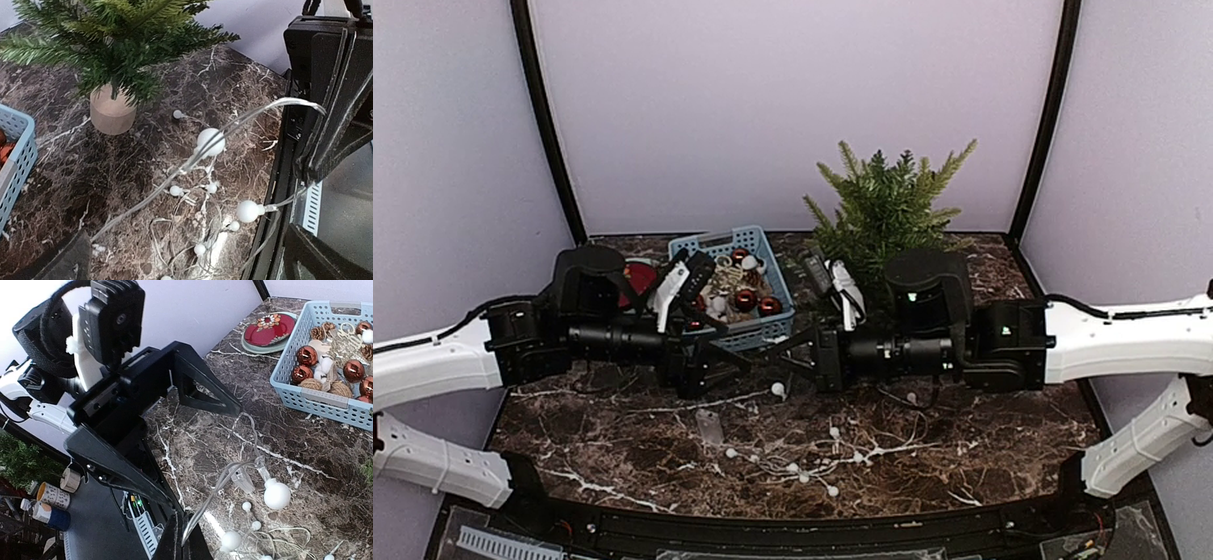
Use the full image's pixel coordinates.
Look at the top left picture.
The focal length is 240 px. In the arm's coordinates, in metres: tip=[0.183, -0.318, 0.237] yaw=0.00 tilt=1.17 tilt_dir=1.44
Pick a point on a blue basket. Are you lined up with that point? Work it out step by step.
Blue basket: at (6, 179)
Spot straight below the gripper: (135, 275)
Gap right in the image ≈ -0.161 m
Gap up in the image ≈ 0.067 m
Image right, in the arm's axes = (cos(yaw), sin(yaw)) = (cos(0.00), sin(0.00)) = (1.000, 0.000)
Image up, in the arm's axes = (-sin(yaw), cos(yaw)) = (0.000, 1.000)
Move = gap right × image right + gap up × image up = -0.161 × (1.000, 0.000) + 0.067 × (0.000, 1.000) = (-0.161, 0.067) m
Target = tip + move = (0.183, -0.318) + (-0.161, 0.067) = (0.022, -0.251) m
Length of the move = √((-0.161)² + 0.067²) = 0.174 m
Lined up (within 0.02 m)? 0.174 ≥ 0.02, so no
